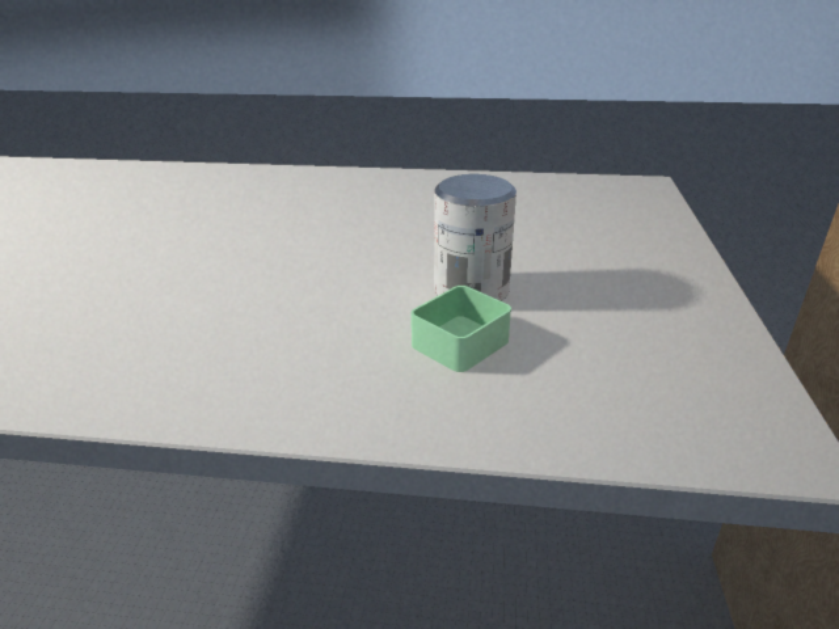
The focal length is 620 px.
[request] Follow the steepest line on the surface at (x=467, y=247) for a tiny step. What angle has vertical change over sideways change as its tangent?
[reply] 90 degrees
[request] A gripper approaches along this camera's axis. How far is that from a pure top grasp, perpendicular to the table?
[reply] 58 degrees
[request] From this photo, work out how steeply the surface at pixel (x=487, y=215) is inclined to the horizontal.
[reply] 90 degrees
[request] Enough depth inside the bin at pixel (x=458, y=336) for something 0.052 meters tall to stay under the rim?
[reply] no
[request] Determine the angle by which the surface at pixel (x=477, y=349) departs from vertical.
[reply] 0 degrees
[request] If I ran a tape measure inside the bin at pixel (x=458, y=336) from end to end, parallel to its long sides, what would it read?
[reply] 0.065 meters
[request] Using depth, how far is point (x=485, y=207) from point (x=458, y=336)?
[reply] 0.114 meters
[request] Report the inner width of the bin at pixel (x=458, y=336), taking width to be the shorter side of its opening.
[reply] 0.058 meters
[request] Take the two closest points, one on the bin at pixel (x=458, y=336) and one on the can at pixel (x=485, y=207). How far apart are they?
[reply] 0.012 meters
